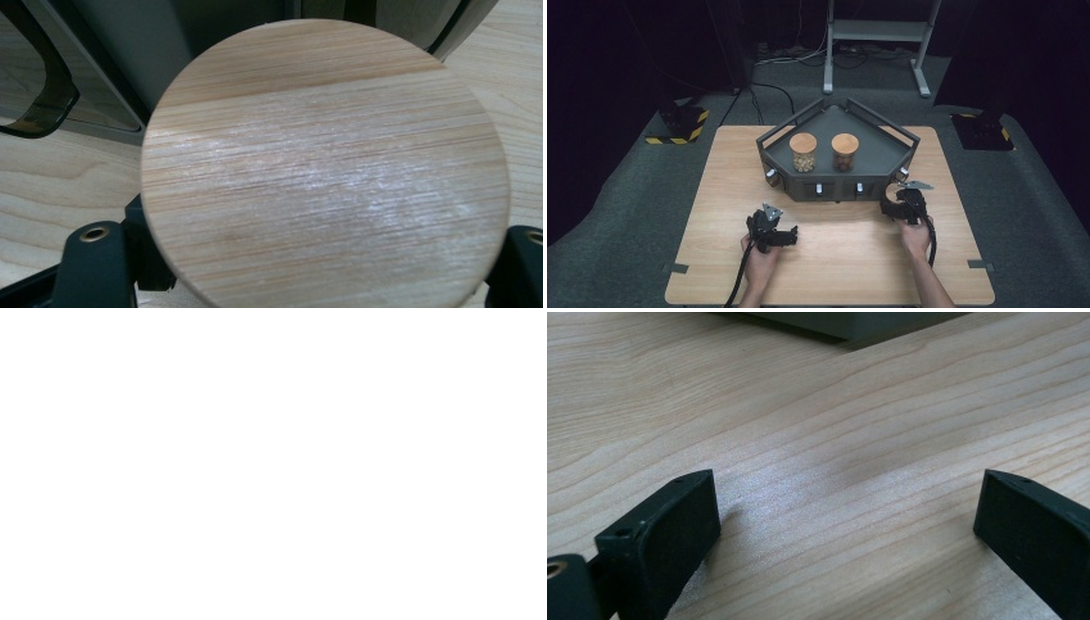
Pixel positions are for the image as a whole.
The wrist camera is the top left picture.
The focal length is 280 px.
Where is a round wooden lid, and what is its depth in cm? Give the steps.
Position in the image: (324, 167)
Opposite edges: (141, 163), (506, 163)
Span in pixels = 506 - 141 = 365 px
True span: about 8.6 cm
Distance from the camera = focal length * true span / span in pixels = 280 * 8.6 / 365 = 6.6 cm
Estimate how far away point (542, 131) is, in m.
0.154
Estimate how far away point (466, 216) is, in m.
0.061
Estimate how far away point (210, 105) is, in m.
0.072
